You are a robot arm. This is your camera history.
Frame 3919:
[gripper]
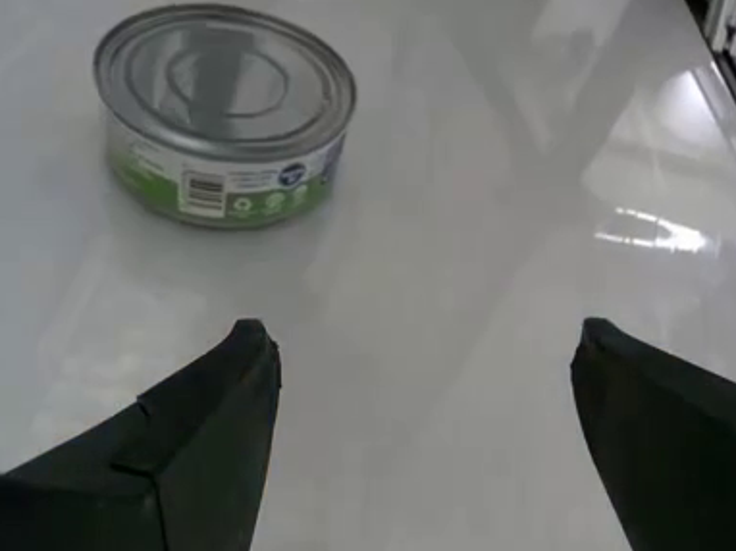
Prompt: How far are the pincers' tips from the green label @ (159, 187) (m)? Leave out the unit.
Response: 0.118

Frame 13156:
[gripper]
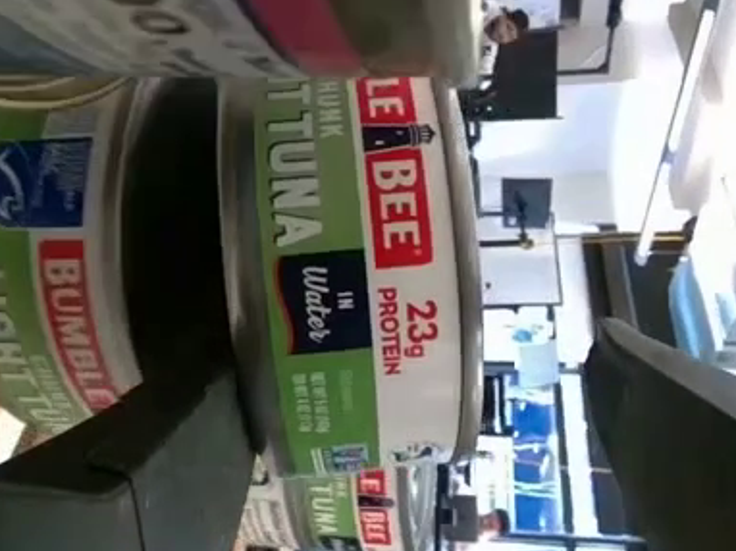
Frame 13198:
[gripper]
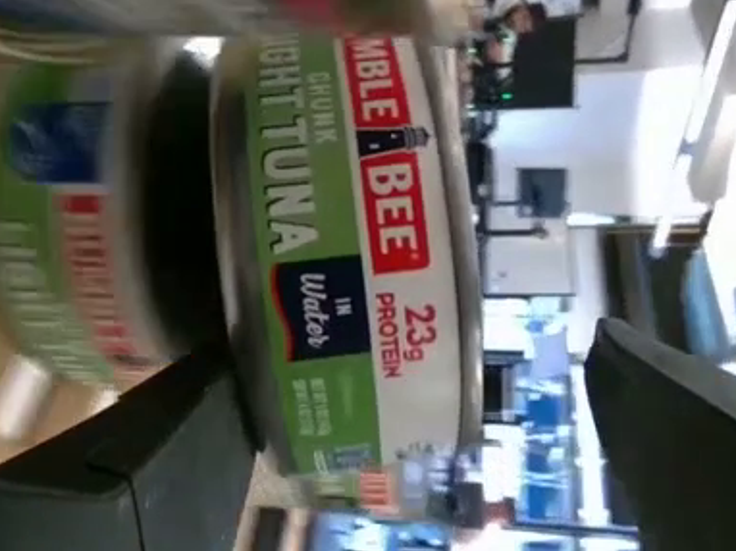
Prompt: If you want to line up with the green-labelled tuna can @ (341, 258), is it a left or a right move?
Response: left

